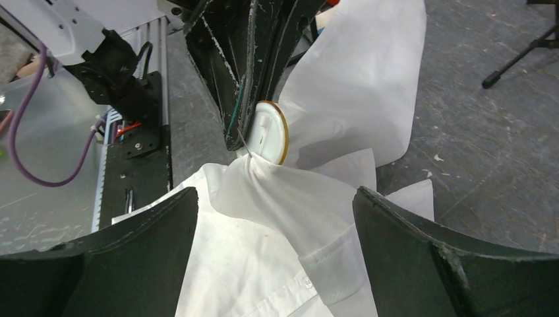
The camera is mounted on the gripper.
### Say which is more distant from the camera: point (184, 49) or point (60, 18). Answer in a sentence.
Point (184, 49) is further away.

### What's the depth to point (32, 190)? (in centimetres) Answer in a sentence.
It's about 49.0 cm away.

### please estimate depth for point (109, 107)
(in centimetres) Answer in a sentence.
That's 55.8 cm.

